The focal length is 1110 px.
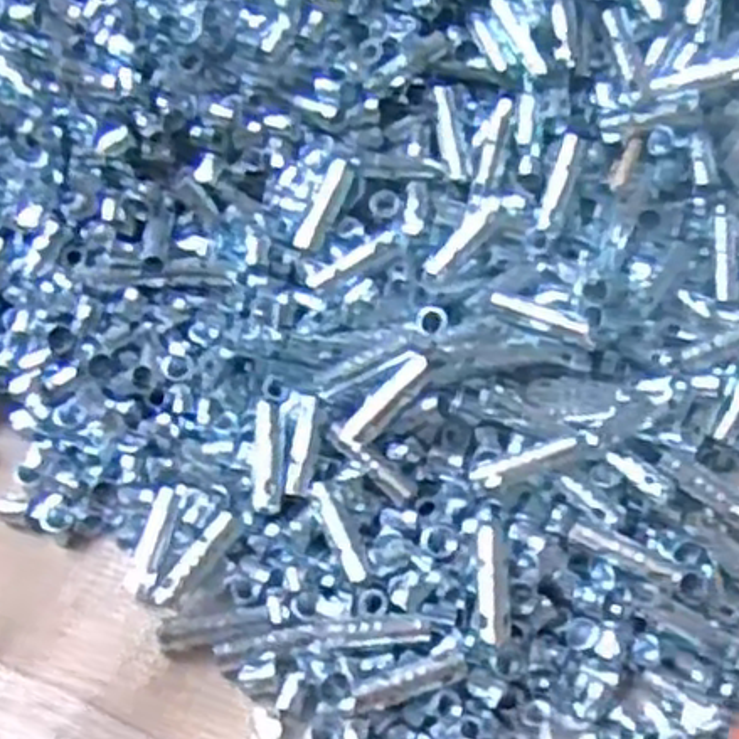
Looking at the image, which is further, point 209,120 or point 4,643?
point 209,120

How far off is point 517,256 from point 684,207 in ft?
0.230

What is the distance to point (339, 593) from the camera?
39.2 centimetres

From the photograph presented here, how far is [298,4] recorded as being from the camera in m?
0.466

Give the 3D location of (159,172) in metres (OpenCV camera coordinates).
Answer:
(-0.087, -0.081, 0.464)

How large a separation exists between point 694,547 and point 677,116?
0.564ft

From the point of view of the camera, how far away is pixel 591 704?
14.37 inches

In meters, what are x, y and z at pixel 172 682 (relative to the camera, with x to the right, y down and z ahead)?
(-0.067, 0.106, 0.375)

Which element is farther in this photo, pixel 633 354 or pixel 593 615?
pixel 633 354

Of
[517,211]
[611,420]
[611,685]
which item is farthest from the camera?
[517,211]

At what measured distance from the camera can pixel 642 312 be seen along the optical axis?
1.411 ft

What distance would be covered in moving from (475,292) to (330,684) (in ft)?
0.545

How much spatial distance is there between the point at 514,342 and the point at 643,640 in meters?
0.120

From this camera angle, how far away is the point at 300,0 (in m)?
0.466

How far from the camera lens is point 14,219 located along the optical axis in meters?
0.464

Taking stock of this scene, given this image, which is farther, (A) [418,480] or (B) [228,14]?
(B) [228,14]

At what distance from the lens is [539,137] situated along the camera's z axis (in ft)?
1.487

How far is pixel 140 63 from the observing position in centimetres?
46.4

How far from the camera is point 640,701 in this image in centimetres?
36.6

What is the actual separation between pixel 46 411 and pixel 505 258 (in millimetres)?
193

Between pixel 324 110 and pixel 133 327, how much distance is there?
0.120 meters

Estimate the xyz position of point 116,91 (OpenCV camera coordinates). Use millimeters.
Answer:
(-103, -114, 460)

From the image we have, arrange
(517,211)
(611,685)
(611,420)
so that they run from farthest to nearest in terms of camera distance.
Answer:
1. (517,211)
2. (611,420)
3. (611,685)
